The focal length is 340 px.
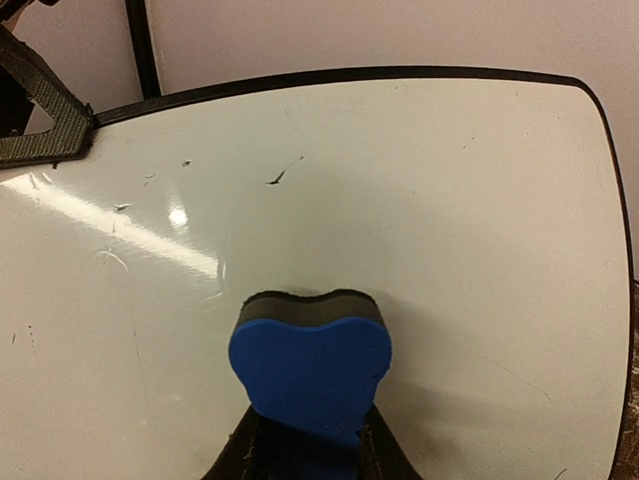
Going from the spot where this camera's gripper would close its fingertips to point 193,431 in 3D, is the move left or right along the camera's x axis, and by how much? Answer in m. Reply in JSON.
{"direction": "left", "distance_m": 0.042}

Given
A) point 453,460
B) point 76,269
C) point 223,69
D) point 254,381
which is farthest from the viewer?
point 223,69

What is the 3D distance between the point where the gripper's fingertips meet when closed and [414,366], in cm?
4.7

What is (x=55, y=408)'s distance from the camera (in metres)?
0.096

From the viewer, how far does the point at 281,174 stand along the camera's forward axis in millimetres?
113

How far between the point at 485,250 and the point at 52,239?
0.542ft

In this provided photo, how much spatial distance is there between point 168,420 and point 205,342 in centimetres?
3.4

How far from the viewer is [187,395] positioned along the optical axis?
0.343 feet

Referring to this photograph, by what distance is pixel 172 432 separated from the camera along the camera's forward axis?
10.3 cm

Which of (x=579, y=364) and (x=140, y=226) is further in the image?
(x=579, y=364)

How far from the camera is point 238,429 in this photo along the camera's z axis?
78mm

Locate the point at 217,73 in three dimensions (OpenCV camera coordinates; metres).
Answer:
(-0.171, -0.305, 0.560)

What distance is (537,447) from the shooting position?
0.131 metres

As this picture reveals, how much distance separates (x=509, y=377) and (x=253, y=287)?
118 millimetres

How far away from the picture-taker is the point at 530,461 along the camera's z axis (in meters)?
0.130

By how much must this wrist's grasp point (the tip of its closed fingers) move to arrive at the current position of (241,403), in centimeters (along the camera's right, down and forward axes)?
(-2.4, 0.4, 1.4)

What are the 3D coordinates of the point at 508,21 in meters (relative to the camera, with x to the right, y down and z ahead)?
(0.230, -0.254, 0.294)

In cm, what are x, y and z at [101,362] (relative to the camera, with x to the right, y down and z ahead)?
(-7.4, 4.3, 10.0)

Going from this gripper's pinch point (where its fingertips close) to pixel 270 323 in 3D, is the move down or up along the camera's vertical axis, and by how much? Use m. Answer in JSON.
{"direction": "up", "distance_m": 0.033}

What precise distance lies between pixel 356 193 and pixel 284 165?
27 mm

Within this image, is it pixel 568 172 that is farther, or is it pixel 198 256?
pixel 568 172

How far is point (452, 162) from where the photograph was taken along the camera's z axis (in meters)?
0.124

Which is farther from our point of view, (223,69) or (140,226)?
(223,69)

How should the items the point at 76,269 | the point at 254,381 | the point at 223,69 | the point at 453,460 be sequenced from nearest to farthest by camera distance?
the point at 254,381, the point at 76,269, the point at 453,460, the point at 223,69

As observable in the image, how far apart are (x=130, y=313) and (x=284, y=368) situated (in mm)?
61

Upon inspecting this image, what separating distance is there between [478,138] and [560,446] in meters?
0.176

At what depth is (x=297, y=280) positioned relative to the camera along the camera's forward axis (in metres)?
0.112
